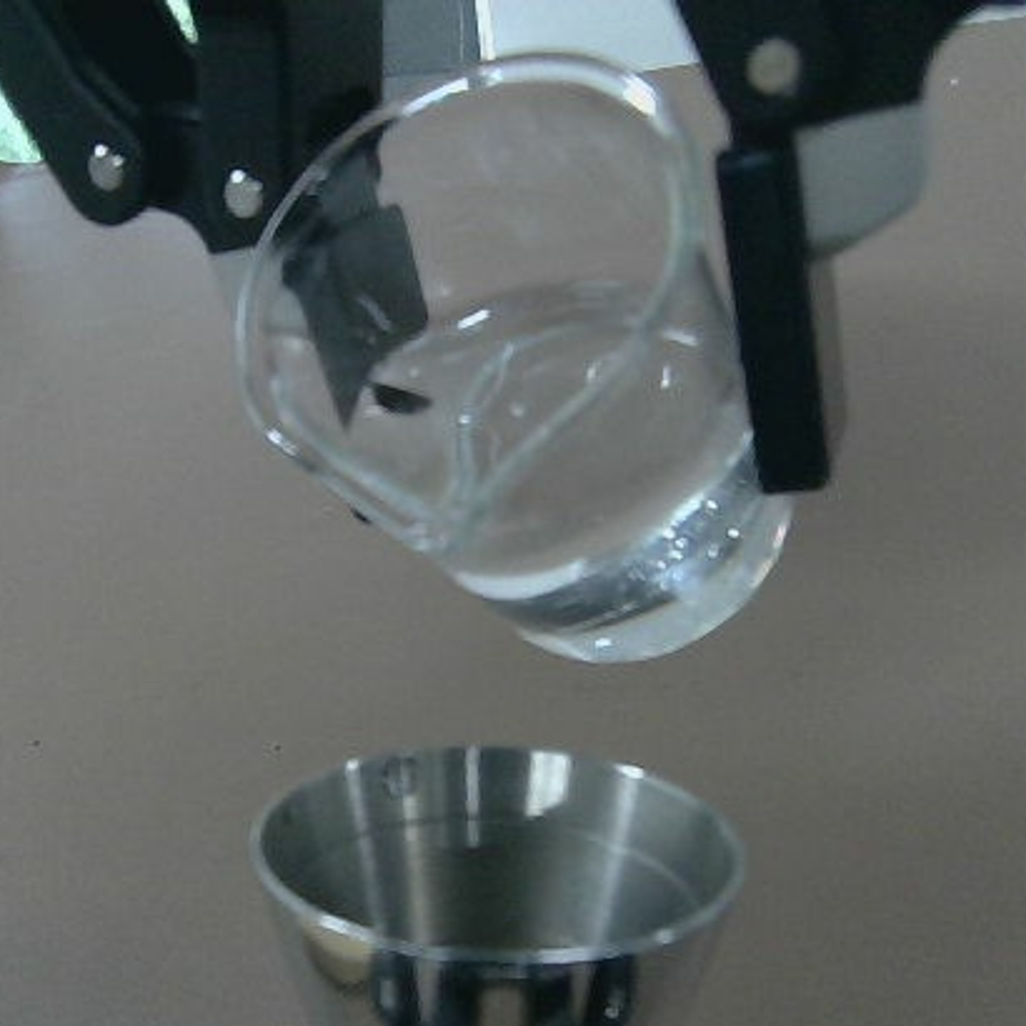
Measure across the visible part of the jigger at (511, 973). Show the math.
Actual size ≈ 3.9 cm
Opposite edges: (294, 973), (699, 973)
Size in the image = 699 - 294 = 405 px
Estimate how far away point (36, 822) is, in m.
0.406
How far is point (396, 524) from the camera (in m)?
0.132
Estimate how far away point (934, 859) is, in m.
0.334
